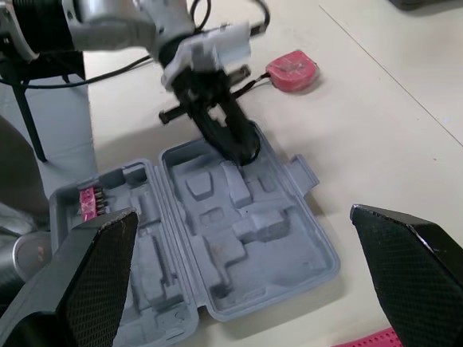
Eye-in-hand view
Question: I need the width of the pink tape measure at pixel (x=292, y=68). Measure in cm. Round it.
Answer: roughly 6 cm

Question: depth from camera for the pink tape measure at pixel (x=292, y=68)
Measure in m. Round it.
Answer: 0.40 m from the camera.

